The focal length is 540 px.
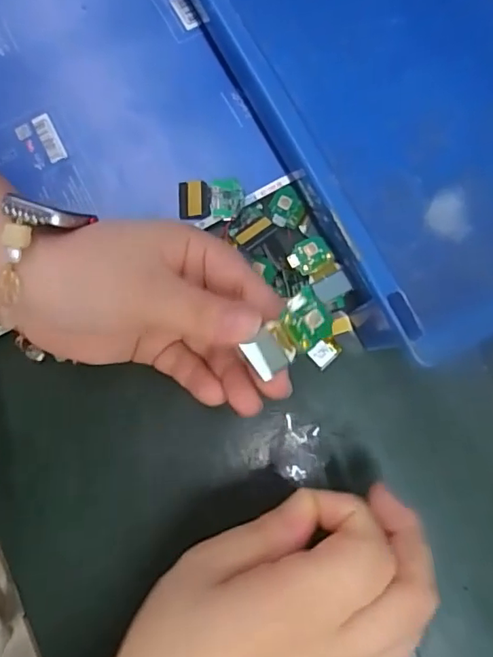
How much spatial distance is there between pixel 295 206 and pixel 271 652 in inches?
8.28

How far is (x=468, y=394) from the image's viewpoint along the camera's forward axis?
1.013 feet

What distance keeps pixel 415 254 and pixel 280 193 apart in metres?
0.084

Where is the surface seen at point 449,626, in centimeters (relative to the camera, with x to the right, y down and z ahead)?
(9.9, 14.0, 30.3)

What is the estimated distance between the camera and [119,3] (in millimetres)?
317

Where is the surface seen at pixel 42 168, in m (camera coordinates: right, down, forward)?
(-0.126, -0.103, 0.314)

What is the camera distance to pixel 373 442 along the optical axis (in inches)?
12.28

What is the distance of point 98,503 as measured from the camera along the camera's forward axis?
1.061ft

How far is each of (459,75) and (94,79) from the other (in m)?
0.230

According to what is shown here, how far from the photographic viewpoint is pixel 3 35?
0.320 meters

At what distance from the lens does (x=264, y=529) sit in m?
0.239

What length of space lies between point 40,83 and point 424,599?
338 mm

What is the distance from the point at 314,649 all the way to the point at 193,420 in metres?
0.139

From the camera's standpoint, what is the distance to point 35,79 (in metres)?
0.320

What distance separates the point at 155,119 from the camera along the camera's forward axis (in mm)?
318

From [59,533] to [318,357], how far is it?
0.172m

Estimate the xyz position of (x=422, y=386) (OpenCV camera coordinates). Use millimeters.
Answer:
(95, 25, 310)

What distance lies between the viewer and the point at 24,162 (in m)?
0.315
